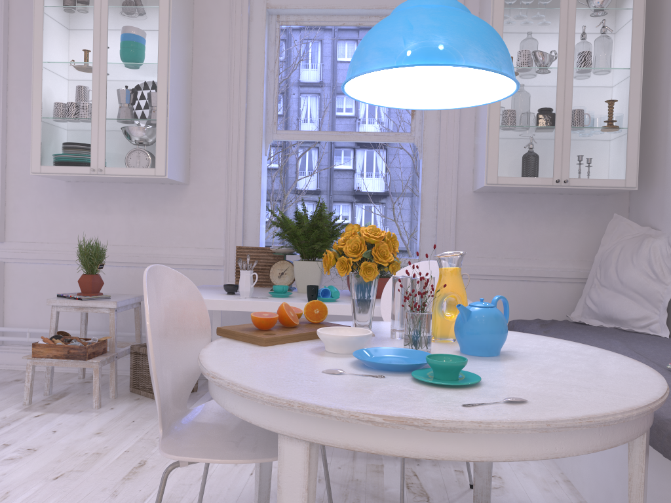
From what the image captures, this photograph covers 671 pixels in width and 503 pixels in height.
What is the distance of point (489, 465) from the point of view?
77.0 inches

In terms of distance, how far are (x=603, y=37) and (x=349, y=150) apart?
4.04 m

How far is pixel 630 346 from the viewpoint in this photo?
2.57 metres

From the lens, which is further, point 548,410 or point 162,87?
point 162,87

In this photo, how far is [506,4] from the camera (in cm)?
318

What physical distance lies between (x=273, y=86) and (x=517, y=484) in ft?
9.06

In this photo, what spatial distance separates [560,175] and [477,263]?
74 cm

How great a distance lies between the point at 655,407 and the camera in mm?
1119

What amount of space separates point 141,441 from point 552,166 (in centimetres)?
250

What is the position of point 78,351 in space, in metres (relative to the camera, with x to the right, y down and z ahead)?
(-1.31, 0.51, 2.98)

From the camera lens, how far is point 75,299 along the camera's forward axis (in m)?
3.22

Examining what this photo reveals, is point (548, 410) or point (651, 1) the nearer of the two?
point (548, 410)

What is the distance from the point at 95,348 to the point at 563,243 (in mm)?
2774

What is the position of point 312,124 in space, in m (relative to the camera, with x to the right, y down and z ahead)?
(-0.15, -0.83, 3.81)

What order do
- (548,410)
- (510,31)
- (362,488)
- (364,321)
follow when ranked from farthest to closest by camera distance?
1. (510,31)
2. (362,488)
3. (364,321)
4. (548,410)

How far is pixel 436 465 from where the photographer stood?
2.39 meters

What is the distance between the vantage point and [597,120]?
3163 millimetres

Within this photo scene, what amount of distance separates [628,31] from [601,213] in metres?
1.04

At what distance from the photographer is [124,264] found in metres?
3.76

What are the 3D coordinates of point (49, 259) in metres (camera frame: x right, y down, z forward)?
(-1.86, 0.05, 3.78)

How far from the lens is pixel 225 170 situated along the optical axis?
12.2 ft

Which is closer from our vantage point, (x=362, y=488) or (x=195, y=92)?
(x=362, y=488)

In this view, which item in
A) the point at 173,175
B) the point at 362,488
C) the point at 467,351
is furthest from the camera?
the point at 173,175
